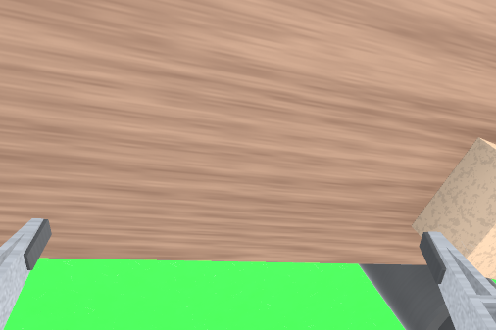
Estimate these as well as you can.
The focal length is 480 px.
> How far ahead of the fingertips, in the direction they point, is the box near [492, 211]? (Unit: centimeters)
About 15.0 centimeters along the axis.
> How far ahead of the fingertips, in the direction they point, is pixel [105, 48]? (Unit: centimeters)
About 11.7 centimeters along the axis.
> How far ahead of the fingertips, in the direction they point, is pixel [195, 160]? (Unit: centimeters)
About 13.2 centimeters along the axis.
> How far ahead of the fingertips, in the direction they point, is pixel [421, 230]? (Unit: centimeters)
About 17.8 centimeters along the axis.
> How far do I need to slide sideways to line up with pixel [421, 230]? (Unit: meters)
About 0.133 meters to the right, I think.
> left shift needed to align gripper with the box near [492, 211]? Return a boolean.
False
